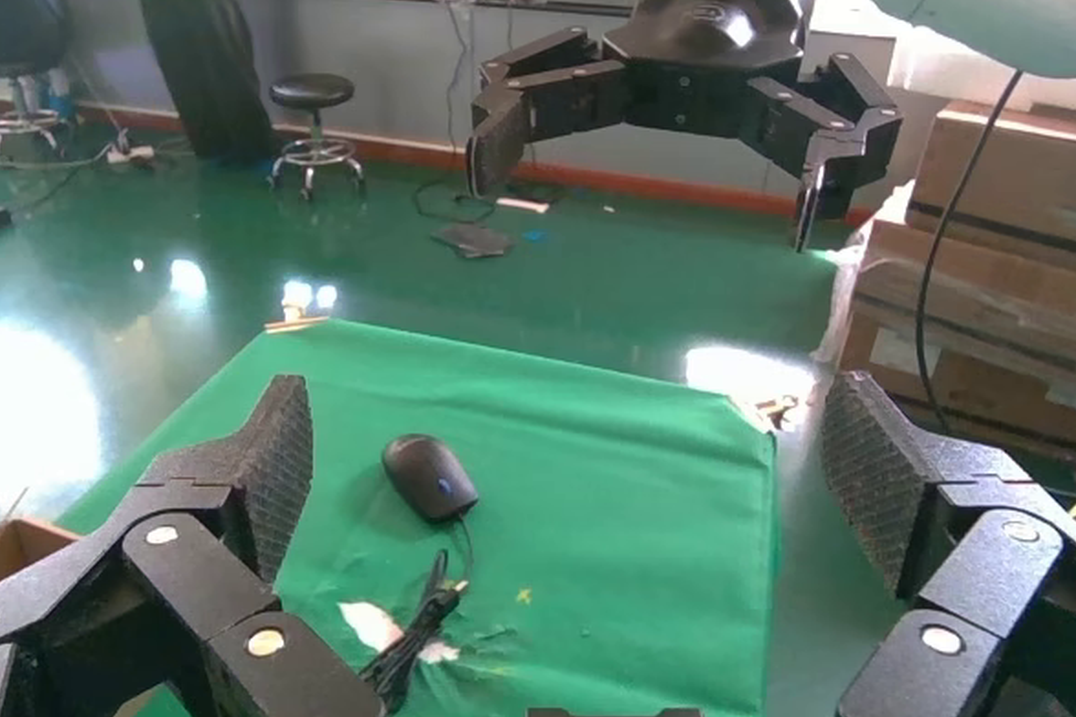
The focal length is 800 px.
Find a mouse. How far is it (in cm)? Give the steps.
Location: (429, 474)
Edges: (397, 438), (462, 517)
Apparent size = √((462 - 397)² + (517 - 438)²) = 102 px
Physical size ≈ 9.4 cm
Distance from the camera = focal length · physical size / apparent size = 800 · 9.4 / 102 = 73.7 cm
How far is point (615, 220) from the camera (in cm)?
304.3
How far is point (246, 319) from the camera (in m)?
2.352
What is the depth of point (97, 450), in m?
1.844
